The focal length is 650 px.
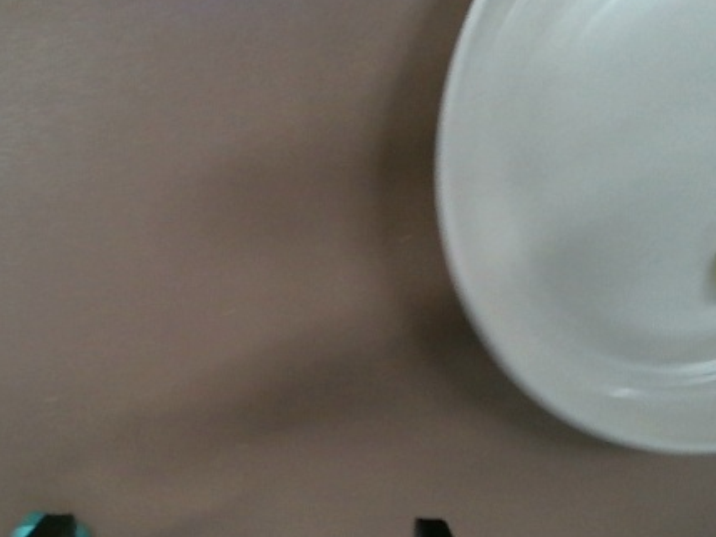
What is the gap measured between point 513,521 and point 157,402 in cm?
14.0

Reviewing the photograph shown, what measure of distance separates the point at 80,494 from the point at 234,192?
0.390ft

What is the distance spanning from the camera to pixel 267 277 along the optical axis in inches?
8.26

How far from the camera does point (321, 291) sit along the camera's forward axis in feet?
0.70

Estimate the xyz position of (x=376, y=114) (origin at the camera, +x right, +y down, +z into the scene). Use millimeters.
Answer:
(5, -48, 205)

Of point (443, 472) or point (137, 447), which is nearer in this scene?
point (137, 447)

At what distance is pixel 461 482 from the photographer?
0.780 ft

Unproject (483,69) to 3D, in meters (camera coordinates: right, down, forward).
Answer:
(0.036, -0.058, 0.196)

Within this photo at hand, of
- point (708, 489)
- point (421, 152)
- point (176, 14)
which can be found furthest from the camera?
point (708, 489)

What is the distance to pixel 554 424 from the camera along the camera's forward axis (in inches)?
9.41

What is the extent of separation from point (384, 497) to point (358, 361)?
0.06 meters

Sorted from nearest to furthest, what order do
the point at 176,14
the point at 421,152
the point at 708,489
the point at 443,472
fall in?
the point at 176,14, the point at 421,152, the point at 443,472, the point at 708,489

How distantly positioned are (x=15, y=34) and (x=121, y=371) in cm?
10.8

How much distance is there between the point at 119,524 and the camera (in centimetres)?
21.9

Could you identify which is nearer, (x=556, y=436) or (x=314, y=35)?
(x=314, y=35)

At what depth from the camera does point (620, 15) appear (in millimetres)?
208

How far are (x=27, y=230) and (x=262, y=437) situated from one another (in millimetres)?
104

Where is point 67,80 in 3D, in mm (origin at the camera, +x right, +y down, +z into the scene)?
(-87, -56, 188)

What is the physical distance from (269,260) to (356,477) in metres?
0.09

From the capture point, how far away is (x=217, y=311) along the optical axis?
20.9cm

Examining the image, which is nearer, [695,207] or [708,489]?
[695,207]

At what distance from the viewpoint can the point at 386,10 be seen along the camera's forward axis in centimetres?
20.0

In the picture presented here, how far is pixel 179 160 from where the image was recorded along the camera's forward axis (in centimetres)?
19.8
